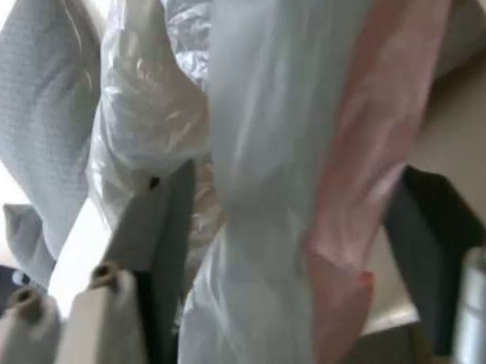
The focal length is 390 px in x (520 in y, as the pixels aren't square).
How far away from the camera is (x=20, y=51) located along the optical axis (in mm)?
639

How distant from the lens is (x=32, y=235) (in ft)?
3.73

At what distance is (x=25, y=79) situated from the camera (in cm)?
63.7

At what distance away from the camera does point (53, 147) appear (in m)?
0.63

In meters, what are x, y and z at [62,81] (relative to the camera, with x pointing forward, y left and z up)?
(0.633, 0.294, 0.125)

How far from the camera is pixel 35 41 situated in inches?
24.99

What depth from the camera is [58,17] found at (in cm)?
64.1

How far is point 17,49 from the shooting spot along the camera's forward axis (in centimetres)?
64.0

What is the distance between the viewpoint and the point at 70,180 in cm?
63.0

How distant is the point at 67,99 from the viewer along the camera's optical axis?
0.63 meters

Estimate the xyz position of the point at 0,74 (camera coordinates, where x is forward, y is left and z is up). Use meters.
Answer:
(0.652, 0.408, 0.137)
